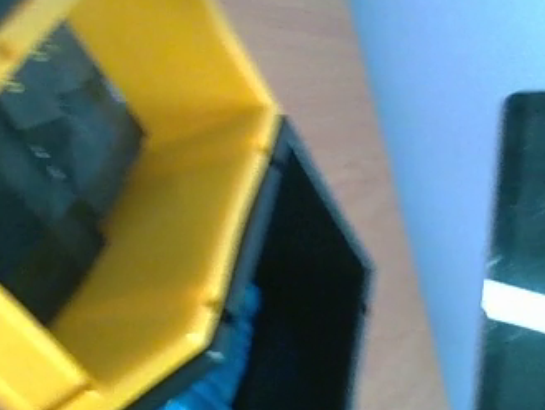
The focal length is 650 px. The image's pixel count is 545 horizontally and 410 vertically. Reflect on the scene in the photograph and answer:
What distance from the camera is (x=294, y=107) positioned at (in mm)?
527

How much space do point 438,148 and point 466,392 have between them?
283 millimetres

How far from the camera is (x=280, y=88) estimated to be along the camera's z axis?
51.6cm

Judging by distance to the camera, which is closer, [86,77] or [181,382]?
[181,382]

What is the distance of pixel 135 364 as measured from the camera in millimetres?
222

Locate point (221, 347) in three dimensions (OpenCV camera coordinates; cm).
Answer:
(-1.9, 5.1, 23.3)

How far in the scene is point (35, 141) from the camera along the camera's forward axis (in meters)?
0.264

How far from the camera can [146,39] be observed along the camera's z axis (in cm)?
29.7

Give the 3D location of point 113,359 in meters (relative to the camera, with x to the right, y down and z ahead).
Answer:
(-0.057, 0.055, 0.228)

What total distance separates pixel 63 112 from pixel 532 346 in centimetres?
21.3

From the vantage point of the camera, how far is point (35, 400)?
0.691 ft

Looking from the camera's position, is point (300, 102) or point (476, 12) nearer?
point (300, 102)

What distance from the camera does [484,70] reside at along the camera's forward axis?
27.74 inches

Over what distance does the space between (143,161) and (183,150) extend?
0.023 m

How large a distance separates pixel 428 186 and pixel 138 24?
51.5 cm

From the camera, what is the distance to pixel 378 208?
653 mm

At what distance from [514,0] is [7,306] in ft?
2.085

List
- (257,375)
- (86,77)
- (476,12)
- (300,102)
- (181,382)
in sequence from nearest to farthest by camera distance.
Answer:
(181,382) → (86,77) → (257,375) → (300,102) → (476,12)

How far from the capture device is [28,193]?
0.255 m

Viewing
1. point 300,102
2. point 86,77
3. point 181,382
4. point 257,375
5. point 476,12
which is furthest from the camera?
point 476,12

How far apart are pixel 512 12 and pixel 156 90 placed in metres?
0.499

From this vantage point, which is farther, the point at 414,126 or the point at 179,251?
the point at 414,126

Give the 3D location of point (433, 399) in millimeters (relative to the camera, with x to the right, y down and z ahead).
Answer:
(167, 202, 683)
